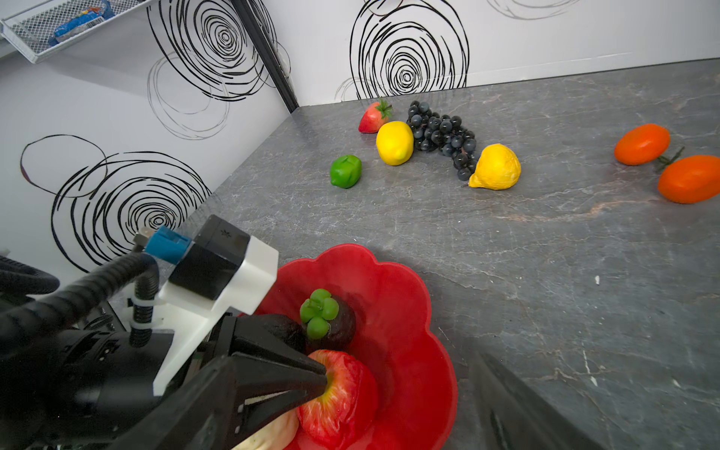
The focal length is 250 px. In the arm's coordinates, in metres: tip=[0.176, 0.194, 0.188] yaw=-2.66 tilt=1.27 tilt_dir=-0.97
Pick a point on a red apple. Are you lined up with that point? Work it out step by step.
Red apple: pixel (336, 417)
Where the gripper would land if lowered straight down: (422, 427)
Error right in the picture ≈ -0.058 m
Error up in the picture ≈ 0.006 m
Picture right, in the arm's axes = (cos(yaw), sin(yaw)) = (cos(-2.66), sin(-2.66)) = (-0.886, -0.463)
Picture up, in the arm's axes = (-sin(yaw), cos(yaw)) = (0.463, -0.886)
Move = error right × picture right + error up × picture up = -0.058 × (-0.886, -0.463) + 0.006 × (0.463, -0.886) = (0.054, 0.022) m
Target = tip + move = (0.176, 0.194) + (0.054, 0.022) = (0.230, 0.216) m
Distance to move = √(0.054² + 0.022²) = 0.058 m
Lined up (within 0.02 m)? 0.058 ≥ 0.02, so no
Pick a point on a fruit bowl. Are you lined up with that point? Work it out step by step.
Fruit bowl: pixel (396, 345)
Where the gripper would land if lowered straight down: (422, 427)
Error right in the picture ≈ -0.018 m
Error up in the picture ≈ 0.068 m
Picture right, in the arm's axes = (cos(yaw), sin(yaw)) = (cos(-2.66), sin(-2.66)) = (-0.886, -0.463)
Picture up, in the arm's axes = (-sin(yaw), cos(yaw)) = (0.463, -0.886)
Move = error right × picture right + error up × picture up = -0.018 × (-0.886, -0.463) + 0.068 × (0.463, -0.886) = (0.047, -0.052) m
Target = tip + move = (0.176, 0.194) + (0.047, -0.052) = (0.223, 0.142) m
Distance to move = √(0.047² + (-0.052)²) = 0.070 m
Lined up (within 0.02 m)? 0.070 ≥ 0.02, so no
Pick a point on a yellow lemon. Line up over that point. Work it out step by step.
Yellow lemon: pixel (496, 175)
Where the gripper would land if lowered straight down: (422, 427)
Error right in the picture ≈ 0.142 m
Error up in the picture ≈ 0.231 m
Picture right, in the arm's axes = (cos(yaw), sin(yaw)) = (cos(-2.66), sin(-2.66)) = (-0.886, -0.463)
Picture up, in the arm's axes = (-sin(yaw), cos(yaw)) = (0.463, -0.886)
Move = error right × picture right + error up × picture up = 0.142 × (-0.886, -0.463) + 0.231 × (0.463, -0.886) = (-0.019, -0.270) m
Target = tip + move = (0.176, 0.194) + (-0.019, -0.270) = (0.157, -0.076) m
Distance to move = √((-0.019)² + (-0.270)²) = 0.271 m
Already lined up (within 0.02 m)? 0.271 ≥ 0.02, so no
